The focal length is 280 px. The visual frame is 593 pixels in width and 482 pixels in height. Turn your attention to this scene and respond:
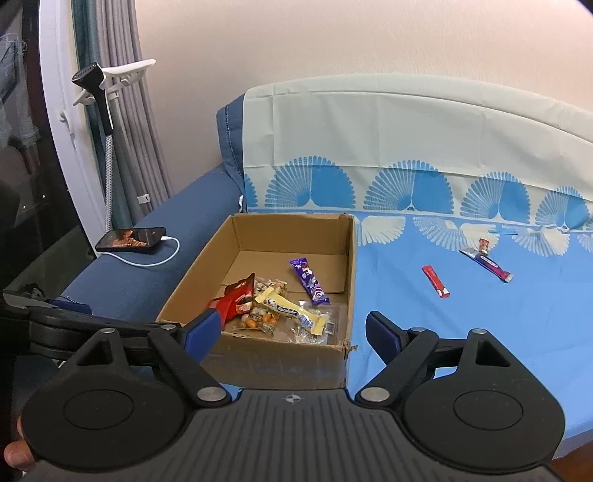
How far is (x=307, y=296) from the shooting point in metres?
0.537

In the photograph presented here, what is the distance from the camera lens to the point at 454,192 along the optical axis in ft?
2.327

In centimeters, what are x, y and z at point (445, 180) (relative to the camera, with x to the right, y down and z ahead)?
(43.9, -19.7, 70.6)

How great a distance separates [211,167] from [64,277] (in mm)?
927

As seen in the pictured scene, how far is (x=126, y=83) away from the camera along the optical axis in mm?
644

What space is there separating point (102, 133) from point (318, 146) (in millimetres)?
750

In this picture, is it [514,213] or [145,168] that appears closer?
[514,213]

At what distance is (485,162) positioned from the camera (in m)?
0.648

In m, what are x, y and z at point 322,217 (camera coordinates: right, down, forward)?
(0.061, -0.067, 0.597)

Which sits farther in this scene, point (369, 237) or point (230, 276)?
point (369, 237)

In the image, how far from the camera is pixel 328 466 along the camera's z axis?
0.037 m

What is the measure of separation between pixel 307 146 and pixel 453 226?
1.603 ft

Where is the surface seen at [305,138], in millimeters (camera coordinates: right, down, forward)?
(32, -319, 762)

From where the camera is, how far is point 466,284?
0.530m

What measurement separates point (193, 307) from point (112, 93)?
0.766 metres

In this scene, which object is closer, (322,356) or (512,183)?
(322,356)

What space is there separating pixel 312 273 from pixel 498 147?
2.206ft

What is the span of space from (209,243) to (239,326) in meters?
0.182

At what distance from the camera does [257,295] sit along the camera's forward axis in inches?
20.30

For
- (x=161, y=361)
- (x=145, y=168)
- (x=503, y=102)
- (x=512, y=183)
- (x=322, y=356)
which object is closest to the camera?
(x=161, y=361)

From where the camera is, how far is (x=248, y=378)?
0.388 m

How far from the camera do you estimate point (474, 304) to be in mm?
478

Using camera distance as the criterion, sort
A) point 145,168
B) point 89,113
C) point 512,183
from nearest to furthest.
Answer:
point 512,183
point 89,113
point 145,168
